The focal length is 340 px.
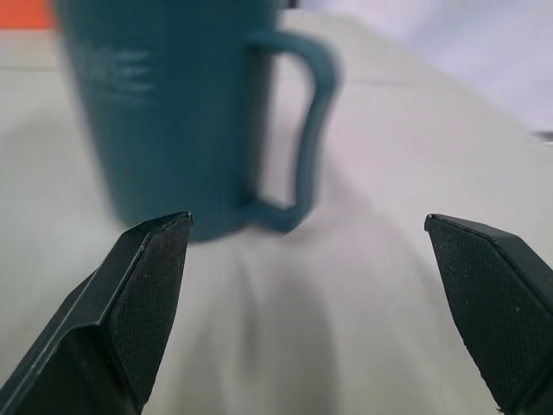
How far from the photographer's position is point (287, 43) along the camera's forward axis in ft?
0.358

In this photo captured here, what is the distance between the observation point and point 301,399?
0.345ft

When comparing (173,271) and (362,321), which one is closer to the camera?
(173,271)

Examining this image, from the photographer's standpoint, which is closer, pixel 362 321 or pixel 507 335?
pixel 507 335

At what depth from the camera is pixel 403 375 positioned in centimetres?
11.1

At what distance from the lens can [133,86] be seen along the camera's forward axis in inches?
4.08

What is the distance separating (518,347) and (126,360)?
0.073 meters

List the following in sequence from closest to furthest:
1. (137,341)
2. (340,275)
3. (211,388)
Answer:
(137,341) → (211,388) → (340,275)

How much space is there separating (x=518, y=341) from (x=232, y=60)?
10.4 cm

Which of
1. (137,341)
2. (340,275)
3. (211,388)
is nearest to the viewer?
(137,341)

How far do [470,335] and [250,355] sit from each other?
2.64 inches

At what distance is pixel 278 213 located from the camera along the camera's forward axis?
15.2cm

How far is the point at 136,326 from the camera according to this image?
6.5cm

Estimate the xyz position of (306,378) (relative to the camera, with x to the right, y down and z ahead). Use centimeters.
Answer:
(1.1, 5.6, 11.0)

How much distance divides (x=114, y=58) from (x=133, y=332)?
78mm

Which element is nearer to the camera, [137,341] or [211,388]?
[137,341]

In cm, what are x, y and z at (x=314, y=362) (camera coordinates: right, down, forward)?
(1.4, 5.2, 11.4)

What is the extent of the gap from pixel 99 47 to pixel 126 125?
0.024m

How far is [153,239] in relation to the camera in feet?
0.242

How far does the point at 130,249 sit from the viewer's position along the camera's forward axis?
0.070m

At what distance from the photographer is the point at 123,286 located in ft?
0.203

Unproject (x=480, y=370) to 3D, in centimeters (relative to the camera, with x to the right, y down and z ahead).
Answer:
(4.6, 3.6, 7.4)
